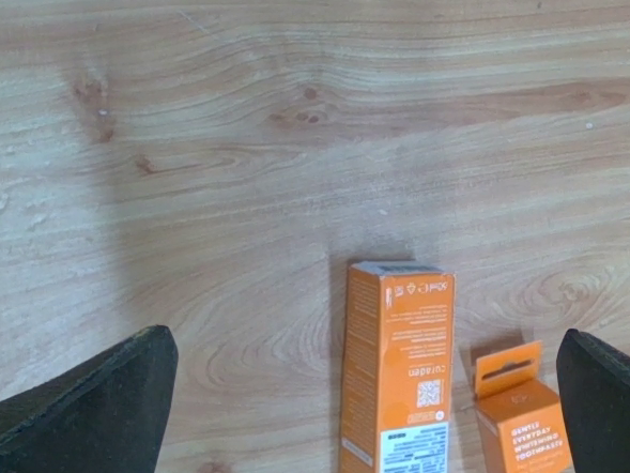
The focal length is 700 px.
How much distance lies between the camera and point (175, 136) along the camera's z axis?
0.987 feet

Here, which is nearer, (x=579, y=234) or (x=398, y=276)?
(x=398, y=276)

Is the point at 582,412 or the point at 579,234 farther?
the point at 579,234

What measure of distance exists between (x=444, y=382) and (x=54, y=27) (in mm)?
219

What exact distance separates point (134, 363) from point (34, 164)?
0.191 m

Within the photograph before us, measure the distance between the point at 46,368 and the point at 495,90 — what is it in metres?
0.238

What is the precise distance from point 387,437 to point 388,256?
0.083m

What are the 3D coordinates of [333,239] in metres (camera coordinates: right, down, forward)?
(0.009, 0.001, 0.321)

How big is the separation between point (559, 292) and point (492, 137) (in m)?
0.089

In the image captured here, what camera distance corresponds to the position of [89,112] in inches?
11.50

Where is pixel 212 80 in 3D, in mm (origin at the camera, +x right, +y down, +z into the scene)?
(-43, -66, 302)

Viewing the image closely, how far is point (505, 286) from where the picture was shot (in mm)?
343

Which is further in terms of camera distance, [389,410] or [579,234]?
[579,234]

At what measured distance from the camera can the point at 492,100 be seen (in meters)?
0.332

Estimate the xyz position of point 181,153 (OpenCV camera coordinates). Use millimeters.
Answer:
(-56, -35, 302)

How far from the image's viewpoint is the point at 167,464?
0.313 meters

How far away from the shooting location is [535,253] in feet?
1.133

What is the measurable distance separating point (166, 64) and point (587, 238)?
0.223 meters

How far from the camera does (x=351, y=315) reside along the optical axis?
0.317m

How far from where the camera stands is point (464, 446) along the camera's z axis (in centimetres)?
34.7

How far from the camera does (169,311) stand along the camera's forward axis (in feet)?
1.007

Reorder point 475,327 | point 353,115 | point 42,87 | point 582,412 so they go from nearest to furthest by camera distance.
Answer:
1. point 582,412
2. point 42,87
3. point 353,115
4. point 475,327

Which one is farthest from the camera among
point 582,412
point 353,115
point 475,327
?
point 475,327
